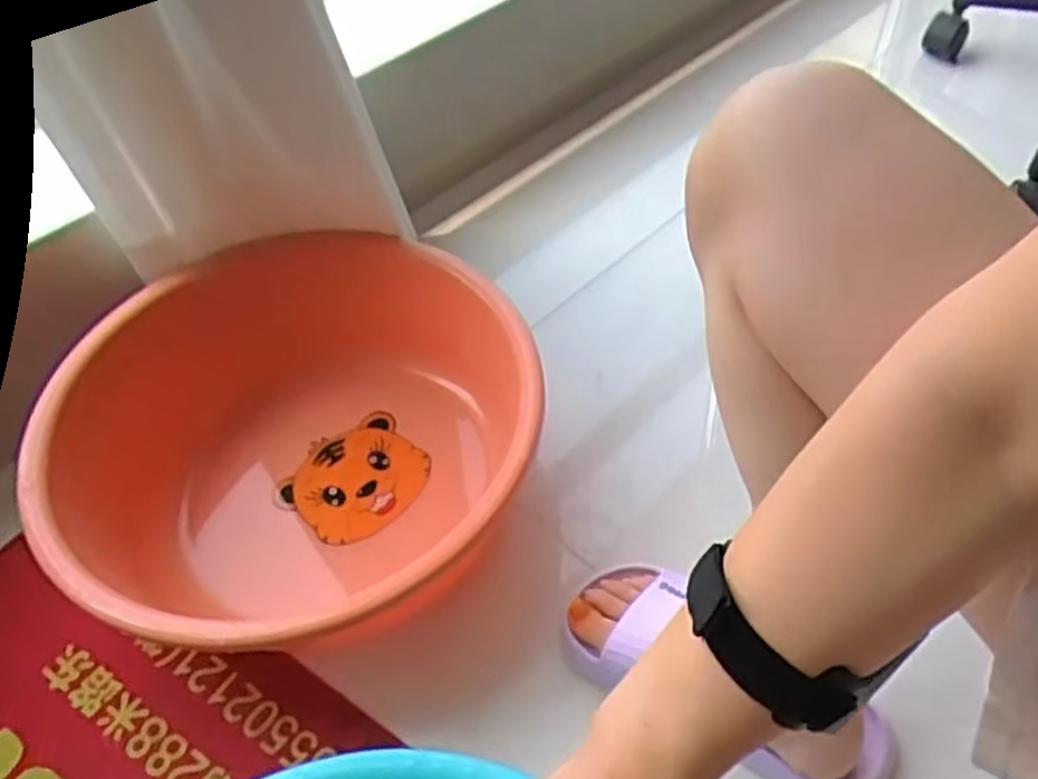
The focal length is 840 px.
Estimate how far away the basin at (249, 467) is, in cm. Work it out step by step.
Edges: (21, 440), (537, 440)
Physical size ~ 41.4 cm
Size in the image = 537 - 21 = 516 px
Depth = focal length * physical size / size in the image = 840 * 41.4 / 516 = 67.4 cm
